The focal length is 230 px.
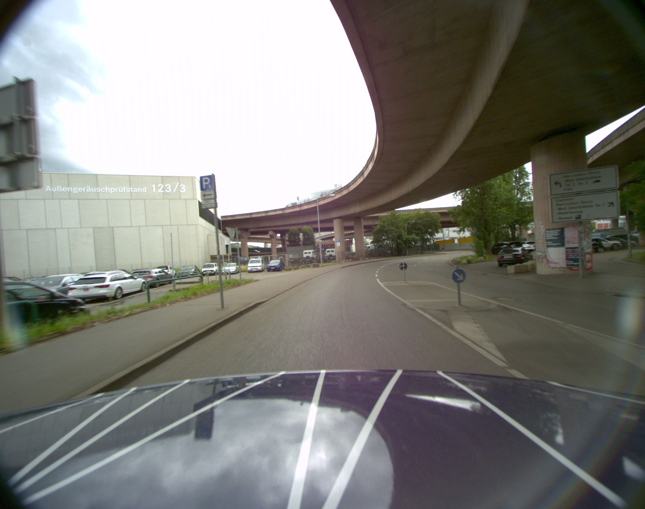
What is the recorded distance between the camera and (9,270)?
32504 mm

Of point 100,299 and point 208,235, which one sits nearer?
point 100,299

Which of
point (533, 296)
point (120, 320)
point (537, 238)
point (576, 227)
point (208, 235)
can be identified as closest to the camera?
point (120, 320)

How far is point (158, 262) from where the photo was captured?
122 feet

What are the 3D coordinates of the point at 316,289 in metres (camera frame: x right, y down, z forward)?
(-0.34, 1.56, 10.97)

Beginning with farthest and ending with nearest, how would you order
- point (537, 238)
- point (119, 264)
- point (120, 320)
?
point (119, 264) → point (537, 238) → point (120, 320)

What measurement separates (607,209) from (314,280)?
553 inches

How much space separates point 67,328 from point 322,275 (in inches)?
530

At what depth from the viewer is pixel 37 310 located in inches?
219

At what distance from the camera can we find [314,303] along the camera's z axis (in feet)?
25.9

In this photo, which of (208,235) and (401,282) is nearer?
(401,282)

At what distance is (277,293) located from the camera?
978cm

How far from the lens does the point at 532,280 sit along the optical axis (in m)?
11.3

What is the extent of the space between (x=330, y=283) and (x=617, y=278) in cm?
1289

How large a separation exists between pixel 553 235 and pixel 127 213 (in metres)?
49.8

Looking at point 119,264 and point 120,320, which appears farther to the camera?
point 119,264

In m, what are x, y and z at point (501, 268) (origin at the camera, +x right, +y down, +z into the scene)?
(13.59, 0.90, 17.29)

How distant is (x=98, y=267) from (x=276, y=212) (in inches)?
1274

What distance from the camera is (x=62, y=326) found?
18.0 feet

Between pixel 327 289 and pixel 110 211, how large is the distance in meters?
42.7

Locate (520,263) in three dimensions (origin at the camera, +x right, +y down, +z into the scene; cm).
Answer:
(1445, 50, 1664)

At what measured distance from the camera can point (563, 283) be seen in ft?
32.7

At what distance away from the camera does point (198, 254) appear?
38.6 m
